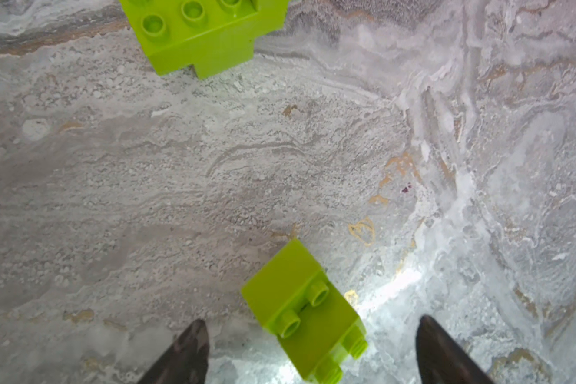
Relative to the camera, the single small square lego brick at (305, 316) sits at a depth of 12.5 cm.
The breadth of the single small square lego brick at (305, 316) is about 3.1 cm.
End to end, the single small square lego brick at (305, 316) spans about 5.0 cm.
